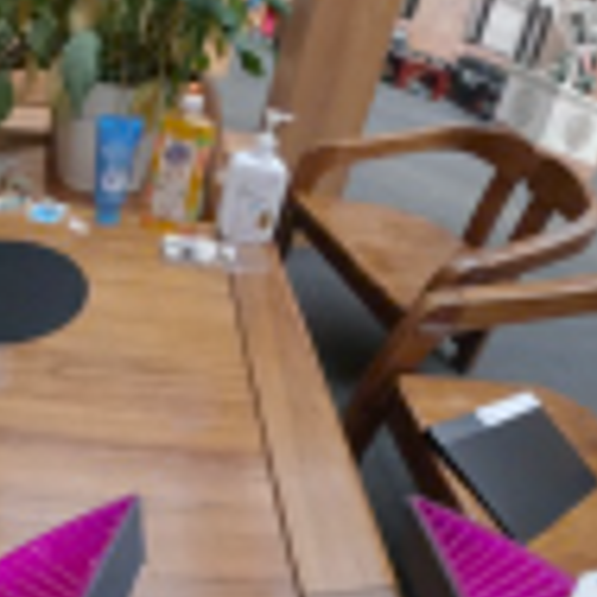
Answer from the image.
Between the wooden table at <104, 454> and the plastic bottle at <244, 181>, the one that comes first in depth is the wooden table.
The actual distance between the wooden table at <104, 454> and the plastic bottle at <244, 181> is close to eighteen inches.
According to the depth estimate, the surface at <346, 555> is sixteen inches from the camera.
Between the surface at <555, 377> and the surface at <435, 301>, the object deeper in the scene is the surface at <555, 377>.
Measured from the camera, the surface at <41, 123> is sixty-three inches away.
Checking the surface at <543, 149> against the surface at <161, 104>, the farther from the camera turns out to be the surface at <543, 149>.
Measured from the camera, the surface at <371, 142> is sixty-one inches away.
